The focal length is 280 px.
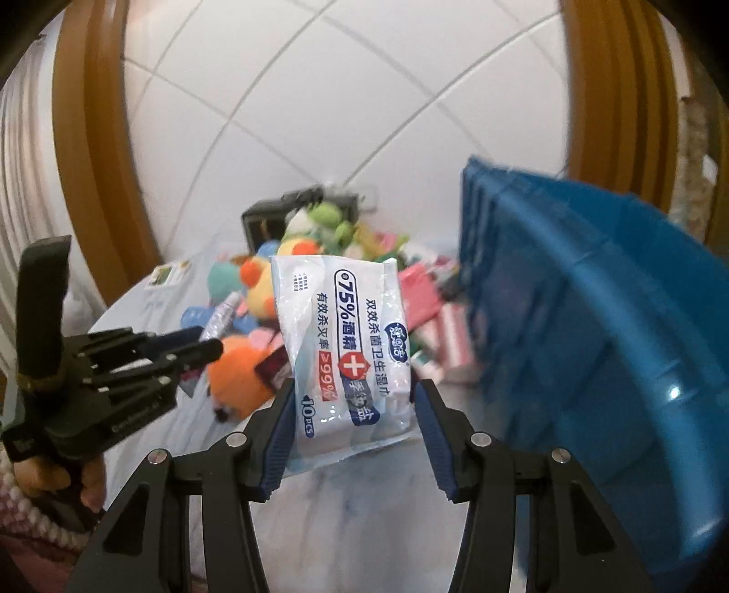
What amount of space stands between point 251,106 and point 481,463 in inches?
34.78

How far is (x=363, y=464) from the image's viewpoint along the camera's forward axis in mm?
315

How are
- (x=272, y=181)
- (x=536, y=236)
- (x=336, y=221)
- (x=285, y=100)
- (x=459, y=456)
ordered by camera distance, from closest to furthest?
(x=459, y=456), (x=536, y=236), (x=336, y=221), (x=285, y=100), (x=272, y=181)

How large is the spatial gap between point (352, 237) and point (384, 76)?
1.550 feet

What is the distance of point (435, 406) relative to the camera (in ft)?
0.30

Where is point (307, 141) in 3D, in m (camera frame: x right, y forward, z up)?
(-0.142, 0.667, 0.464)

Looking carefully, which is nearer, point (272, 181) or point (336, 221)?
point (336, 221)

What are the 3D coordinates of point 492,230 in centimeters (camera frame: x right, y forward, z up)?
(14.5, 27.6, 8.7)

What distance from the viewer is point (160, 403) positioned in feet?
0.35

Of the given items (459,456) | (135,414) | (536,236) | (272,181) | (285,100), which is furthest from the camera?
(272,181)

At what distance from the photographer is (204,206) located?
791mm

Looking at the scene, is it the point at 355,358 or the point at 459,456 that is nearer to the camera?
the point at 459,456

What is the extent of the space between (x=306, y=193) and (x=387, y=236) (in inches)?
10.70

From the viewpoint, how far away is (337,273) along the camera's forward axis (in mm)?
129

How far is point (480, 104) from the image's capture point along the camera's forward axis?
55.6 cm

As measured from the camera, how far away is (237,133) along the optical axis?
0.65 meters

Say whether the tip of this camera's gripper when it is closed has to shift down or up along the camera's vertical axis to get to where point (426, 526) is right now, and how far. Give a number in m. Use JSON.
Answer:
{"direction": "down", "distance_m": 0.208}

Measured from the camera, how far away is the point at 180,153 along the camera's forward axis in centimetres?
67.4

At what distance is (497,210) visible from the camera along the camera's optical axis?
25.1cm

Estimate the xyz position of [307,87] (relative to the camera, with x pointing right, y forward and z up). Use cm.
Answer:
(-13.9, 57.0, 59.2)

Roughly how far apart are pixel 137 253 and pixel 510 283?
1.11 meters

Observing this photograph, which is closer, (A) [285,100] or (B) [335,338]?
(B) [335,338]

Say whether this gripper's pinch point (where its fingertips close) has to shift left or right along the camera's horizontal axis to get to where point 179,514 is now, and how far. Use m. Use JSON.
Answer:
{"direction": "left", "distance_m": 0.051}

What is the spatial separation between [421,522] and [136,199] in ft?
3.86

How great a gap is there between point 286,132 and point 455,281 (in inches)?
23.51

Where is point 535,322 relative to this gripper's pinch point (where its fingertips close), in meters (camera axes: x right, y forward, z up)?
(0.131, 0.052, 0.027)

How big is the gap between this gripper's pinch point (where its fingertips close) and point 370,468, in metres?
0.24
